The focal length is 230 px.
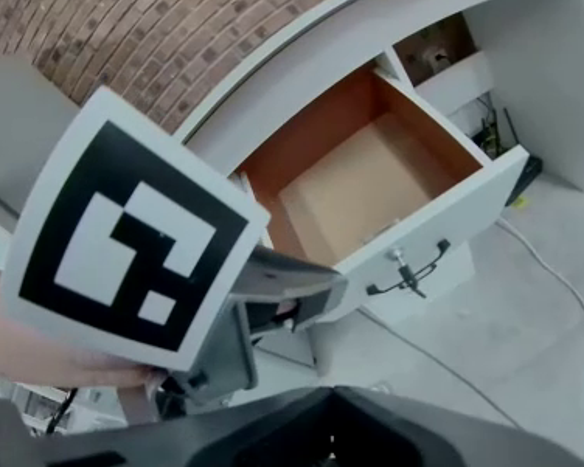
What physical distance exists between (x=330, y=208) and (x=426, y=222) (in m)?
0.248

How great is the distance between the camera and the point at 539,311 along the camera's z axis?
37.4 centimetres

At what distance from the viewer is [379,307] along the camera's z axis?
1.942 ft

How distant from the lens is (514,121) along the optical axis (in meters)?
0.600

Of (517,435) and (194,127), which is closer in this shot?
(517,435)

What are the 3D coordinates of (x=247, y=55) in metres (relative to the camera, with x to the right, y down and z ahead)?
(-0.160, -0.578, 0.692)

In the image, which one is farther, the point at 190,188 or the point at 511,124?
the point at 511,124

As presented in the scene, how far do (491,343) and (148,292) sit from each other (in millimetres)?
703

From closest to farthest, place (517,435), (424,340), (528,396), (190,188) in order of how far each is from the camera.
(517,435)
(190,188)
(528,396)
(424,340)

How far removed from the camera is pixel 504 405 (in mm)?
313

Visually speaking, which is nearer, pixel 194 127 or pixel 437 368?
pixel 194 127

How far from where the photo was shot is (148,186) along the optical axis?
7.6cm

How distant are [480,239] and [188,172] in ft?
2.763

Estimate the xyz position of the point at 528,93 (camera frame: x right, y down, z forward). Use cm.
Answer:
(71.0, -48.5, 47.0)

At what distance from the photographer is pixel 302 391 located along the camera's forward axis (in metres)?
0.071

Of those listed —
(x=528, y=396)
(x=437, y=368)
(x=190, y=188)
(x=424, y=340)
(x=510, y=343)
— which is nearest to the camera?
(x=190, y=188)

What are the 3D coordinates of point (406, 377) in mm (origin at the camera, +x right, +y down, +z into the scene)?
(311, 405, 530)

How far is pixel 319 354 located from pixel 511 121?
45.26 inches

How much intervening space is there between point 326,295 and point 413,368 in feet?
1.960

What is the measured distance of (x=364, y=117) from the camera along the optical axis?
0.413m

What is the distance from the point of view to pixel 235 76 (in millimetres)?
244

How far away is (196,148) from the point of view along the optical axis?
1.102ft

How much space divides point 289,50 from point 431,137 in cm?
22.8
